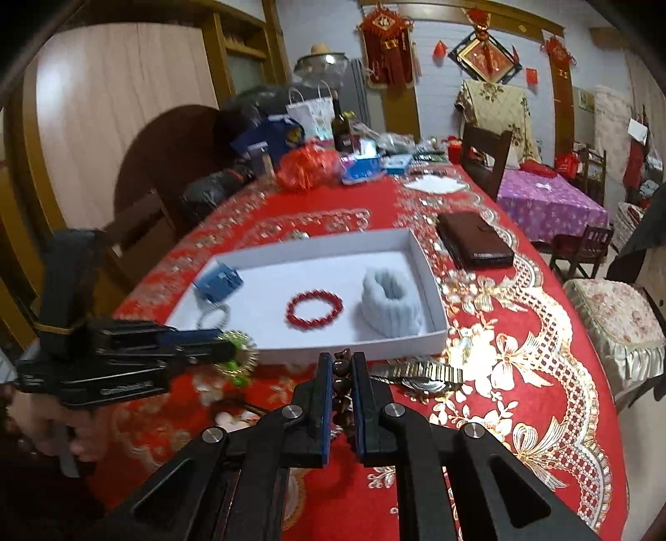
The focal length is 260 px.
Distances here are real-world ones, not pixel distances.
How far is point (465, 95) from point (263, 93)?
201.7cm

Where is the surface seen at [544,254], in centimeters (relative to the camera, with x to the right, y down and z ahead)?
(156.0, -29.9, 142.3)

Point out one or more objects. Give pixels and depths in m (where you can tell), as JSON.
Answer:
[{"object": "hair clip", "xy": [219, 283], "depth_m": 0.348}, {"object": "dark bead bracelet", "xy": [342, 389]}]

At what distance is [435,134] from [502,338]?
2795 mm

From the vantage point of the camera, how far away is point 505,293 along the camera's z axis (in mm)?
275

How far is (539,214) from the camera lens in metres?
1.313

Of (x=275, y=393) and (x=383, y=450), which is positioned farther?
(x=275, y=393)

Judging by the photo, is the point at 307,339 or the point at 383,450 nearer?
the point at 383,450

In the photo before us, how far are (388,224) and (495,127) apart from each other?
2694 mm

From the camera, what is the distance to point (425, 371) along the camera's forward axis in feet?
0.675

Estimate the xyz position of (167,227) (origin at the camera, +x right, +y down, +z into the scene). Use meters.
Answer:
(-0.726, -0.292, 0.919)

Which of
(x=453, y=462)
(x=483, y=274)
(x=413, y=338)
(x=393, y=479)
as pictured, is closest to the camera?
(x=453, y=462)

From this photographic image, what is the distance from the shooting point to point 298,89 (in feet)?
4.839

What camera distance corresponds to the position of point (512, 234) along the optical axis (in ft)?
1.230

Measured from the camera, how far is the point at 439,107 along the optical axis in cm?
198.3

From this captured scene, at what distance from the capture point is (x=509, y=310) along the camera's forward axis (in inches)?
10.00

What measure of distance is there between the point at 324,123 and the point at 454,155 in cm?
80.0

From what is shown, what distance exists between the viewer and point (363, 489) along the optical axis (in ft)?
0.497
